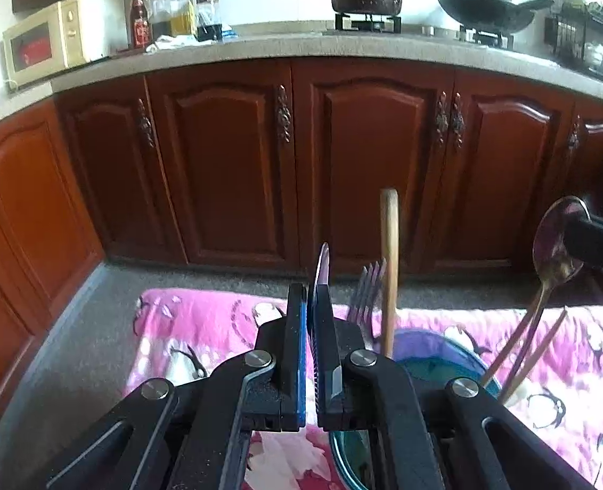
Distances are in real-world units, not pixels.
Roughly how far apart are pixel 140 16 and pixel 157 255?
0.879m

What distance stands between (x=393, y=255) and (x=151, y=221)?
1026mm

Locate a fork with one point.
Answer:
(369, 284)

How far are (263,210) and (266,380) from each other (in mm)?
893

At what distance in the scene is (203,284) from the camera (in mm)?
1157

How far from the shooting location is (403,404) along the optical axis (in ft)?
0.212

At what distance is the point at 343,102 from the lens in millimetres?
736

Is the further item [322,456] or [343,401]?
[322,456]

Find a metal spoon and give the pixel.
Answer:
[320,262]

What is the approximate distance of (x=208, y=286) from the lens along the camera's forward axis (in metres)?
1.147

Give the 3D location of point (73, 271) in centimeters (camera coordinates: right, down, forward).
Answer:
(-82.9, 11.4, 98.5)

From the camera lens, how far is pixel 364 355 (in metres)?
0.084

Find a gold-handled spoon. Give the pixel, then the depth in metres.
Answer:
(556,242), 0.120 metres

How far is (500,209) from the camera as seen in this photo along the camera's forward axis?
0.858m

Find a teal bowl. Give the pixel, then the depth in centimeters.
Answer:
(443, 359), 20.4 centimeters

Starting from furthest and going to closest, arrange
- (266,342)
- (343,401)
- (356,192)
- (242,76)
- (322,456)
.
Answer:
(356,192) → (242,76) → (322,456) → (266,342) → (343,401)

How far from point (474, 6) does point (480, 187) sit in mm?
550

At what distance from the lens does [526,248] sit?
3.066ft

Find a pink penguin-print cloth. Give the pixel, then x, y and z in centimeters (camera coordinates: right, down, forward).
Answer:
[203,327], at (-10.0, 8.6, 32.1)

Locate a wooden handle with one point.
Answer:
[390,262]

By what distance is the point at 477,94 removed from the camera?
0.670 m

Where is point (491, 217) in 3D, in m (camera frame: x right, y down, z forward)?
(0.579, -0.074, 0.881)

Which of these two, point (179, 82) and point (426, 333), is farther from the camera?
point (179, 82)
